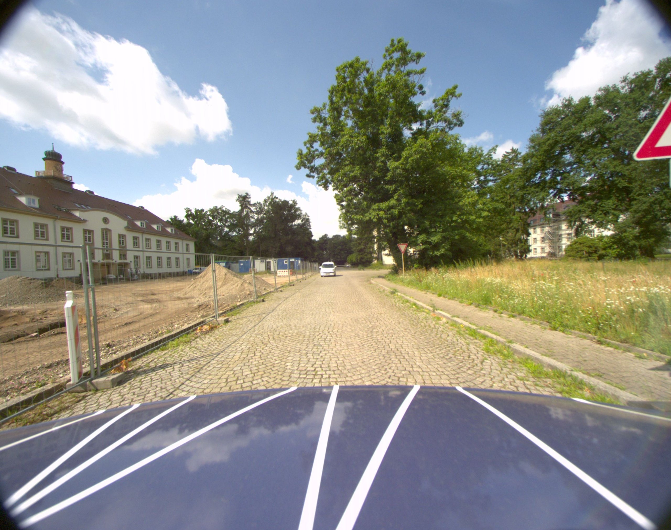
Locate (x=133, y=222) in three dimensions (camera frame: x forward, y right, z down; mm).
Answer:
(48201, -40506, -8647)

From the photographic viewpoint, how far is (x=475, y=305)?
287 inches

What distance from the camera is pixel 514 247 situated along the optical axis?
47931 millimetres

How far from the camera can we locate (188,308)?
11.8 m

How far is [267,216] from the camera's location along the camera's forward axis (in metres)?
67.1

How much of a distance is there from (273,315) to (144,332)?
3.83m

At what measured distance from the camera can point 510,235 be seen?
4866cm

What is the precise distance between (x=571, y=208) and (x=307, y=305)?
146 feet

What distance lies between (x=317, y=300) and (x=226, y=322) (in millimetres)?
4317

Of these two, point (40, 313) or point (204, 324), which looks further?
point (40, 313)

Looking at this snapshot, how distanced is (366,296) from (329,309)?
3345 mm

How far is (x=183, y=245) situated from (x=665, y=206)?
78.4 m

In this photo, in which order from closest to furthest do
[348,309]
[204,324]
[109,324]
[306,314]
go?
[204,324], [306,314], [348,309], [109,324]

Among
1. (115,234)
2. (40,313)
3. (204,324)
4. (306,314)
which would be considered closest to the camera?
(204,324)

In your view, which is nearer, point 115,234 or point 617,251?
point 617,251

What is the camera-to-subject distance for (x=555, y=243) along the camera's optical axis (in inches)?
2907

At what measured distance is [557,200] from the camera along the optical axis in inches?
1434

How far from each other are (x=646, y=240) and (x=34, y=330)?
49.6 meters

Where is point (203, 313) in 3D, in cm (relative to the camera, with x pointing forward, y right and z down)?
(929, -514, 187)

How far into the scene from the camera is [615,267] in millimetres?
17246

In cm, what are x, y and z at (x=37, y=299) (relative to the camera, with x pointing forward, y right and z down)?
(1681, -2084, 241)

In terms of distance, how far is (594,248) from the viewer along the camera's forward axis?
26824 millimetres

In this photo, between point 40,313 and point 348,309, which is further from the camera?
point 40,313
